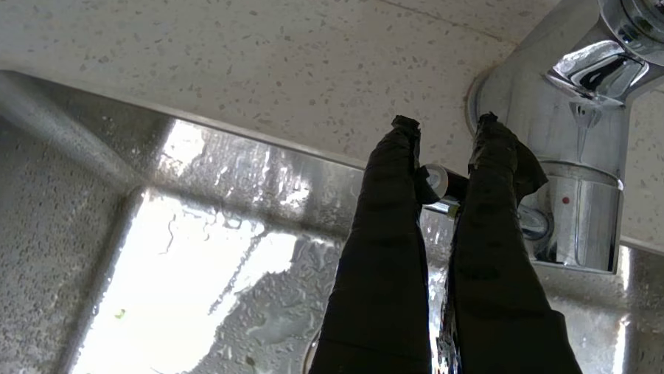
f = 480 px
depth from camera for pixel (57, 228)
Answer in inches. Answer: 12.4 in
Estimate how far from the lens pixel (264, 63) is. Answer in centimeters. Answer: 23.4 cm
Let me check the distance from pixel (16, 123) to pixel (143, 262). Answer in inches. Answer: 7.5 in
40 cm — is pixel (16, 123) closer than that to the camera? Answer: yes
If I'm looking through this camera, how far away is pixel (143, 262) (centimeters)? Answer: 41.5 cm
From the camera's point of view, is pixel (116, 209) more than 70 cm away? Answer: no
